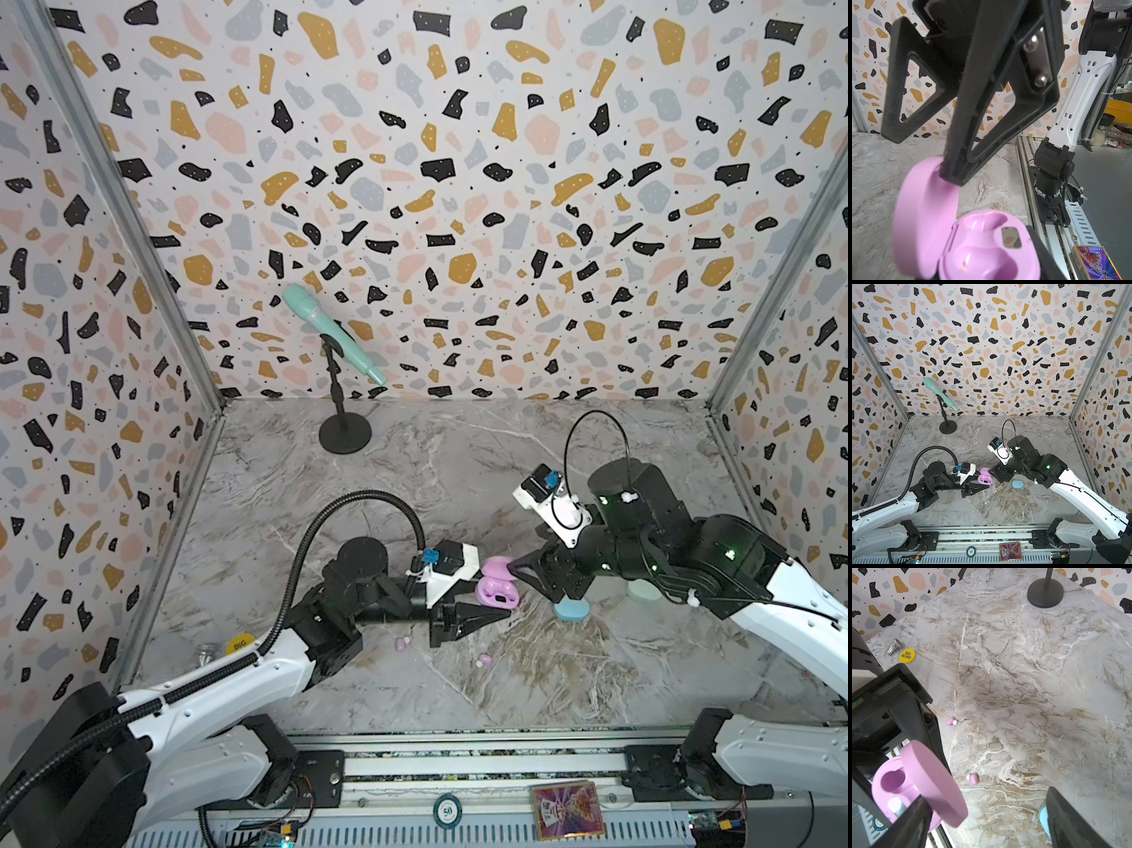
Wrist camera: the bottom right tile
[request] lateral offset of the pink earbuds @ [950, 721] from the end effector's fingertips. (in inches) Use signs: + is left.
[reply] +4.0
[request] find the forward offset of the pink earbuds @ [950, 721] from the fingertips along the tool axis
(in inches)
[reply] 10.6
